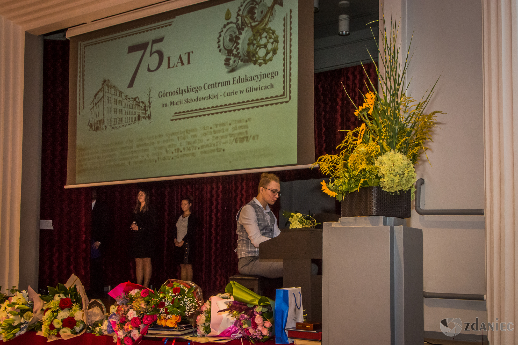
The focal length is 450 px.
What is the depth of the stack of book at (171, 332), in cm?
241.8
